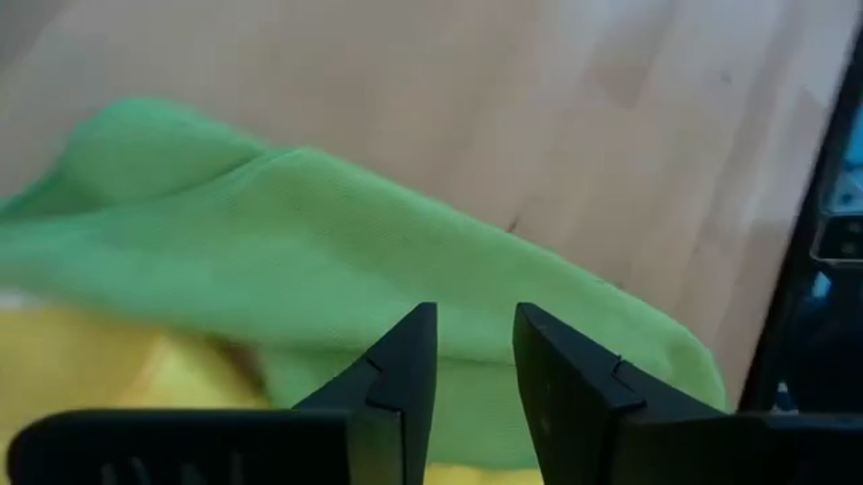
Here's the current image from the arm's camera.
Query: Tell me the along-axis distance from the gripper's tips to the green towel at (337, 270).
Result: 3.6 in.
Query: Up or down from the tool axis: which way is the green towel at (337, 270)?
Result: Shift down.
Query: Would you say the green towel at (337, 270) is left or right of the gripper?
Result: The answer is left.
